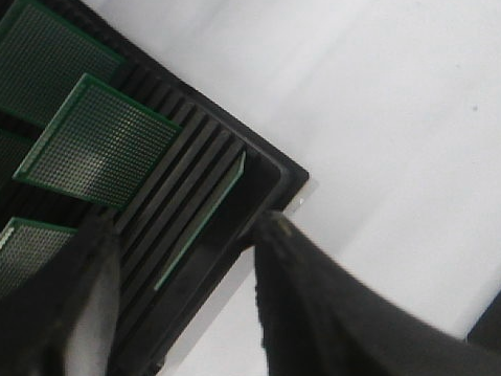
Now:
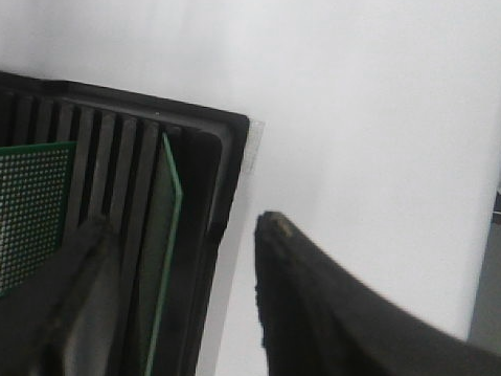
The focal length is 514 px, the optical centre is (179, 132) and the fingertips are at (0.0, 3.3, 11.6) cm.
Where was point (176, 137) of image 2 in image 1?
[251, 157]
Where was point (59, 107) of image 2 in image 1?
[183, 101]
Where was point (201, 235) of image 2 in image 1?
[233, 235]
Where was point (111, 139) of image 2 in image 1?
[207, 138]
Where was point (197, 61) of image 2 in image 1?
[292, 119]
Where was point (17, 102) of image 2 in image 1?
[159, 85]
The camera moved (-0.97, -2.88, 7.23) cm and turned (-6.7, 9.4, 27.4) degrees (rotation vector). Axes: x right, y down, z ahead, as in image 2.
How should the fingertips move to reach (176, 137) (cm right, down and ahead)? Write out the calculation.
Same point in image 1: (251, 157)
Lens distortion: small
Without the rotation = (251, 157) rotated by (6.7, -9.4, -27.4) degrees = (159, 83)
Parallax in y = 83 − 137 = -54 px
Pixels from centre = 83 − 132 = -49 px
Depth = (focal length × move down − pixels from centre × move ahead) ÷ parallax = (514 × (-2.88) − (-49) × 7.23) ÷ (-54) = (-1480.32 − (-354.27)) ÷ (-54) = -1126.05 ÷ (-54) = 20.9 cm
Right of the camera = (x − centre x) × depth ÷ focal length = (176 − 179) × 20.9 ÷ 514 = -0.1 cm
Down from the camera = (y − centre y) × depth ÷ focal length = (137 − 132) × 20.9 ÷ 514 = 0.2 cm
From the fingertips = (right, down, depth) − fingertips = (-0.1, 0.2, 20.9) − (0.0, 3.3, 11.6) = (-0.1, -3.1, 9.3) cm
Would the fingertips close on that exact spot? no
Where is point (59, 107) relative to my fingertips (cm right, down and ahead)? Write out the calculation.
Same point in image 1: (183, 101)
Lens distortion: small
Without the rotation = (183, 101) rotated by (6.7, -9.4, -27.4) degrees = (71, 63)
Parallax in y = 63 − 107 = -44 px
Pixels from centre = 63 − 132 = -69 px
Depth = (focal length × move down − pixels from centre × move ahead) ÷ parallax = (514 × (-2.88) − (-69) × 7.23) ÷ (-44) = (-1480.32 − (-498.87)) ÷ (-44) = -981.45 ÷ (-44) = 22.3 cm
Right of the camera = (x − centre x) × depth ÷ focal length = (59 − 179) × 22.3 ÷ 514 = -5.2 cm
Down from the camera = (y − centre y) × depth ÷ focal length = (107 − 132) × 22.3 ÷ 514 = -1.1 cm
From the fingertips = (right, down, depth) − fingertips = (-5.2, -1.1, 22.3) − (0.0, 3.3, 11.6) = (-5.2, -4.4, 10.7) cm
Would the fingertips close on that exact spot? no
